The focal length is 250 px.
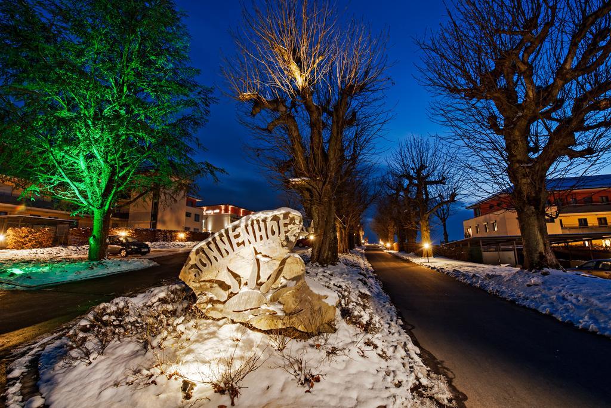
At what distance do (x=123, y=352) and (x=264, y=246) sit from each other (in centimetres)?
230

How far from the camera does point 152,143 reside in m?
12.1

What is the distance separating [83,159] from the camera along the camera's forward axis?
34.1 feet

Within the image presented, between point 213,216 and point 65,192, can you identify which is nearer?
point 65,192

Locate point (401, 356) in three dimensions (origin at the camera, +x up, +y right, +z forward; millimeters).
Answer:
(-2461, 1549, 3998)

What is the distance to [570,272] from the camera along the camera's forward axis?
8586 mm

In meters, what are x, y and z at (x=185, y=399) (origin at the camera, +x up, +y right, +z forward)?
(-2.03, -1.24, 2.57)

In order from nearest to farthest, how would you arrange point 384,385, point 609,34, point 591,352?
point 384,385
point 591,352
point 609,34

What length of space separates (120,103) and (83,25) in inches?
128

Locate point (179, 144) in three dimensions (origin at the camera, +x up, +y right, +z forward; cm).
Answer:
(312, -657, 1293)

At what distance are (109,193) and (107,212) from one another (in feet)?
3.11

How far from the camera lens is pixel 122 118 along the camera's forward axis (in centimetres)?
1014

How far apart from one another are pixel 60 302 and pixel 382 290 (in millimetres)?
9065

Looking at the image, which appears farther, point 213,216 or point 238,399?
point 213,216

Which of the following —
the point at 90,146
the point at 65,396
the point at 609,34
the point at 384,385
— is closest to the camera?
the point at 65,396

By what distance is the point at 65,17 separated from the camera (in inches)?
403

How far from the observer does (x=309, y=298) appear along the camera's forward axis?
4359 millimetres

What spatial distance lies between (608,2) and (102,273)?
17.4 meters

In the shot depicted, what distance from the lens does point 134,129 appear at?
10.4 metres

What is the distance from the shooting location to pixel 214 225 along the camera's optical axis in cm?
5144

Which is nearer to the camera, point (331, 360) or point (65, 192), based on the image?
point (331, 360)

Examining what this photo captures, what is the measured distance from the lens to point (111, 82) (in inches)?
437

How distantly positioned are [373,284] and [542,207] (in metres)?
6.94
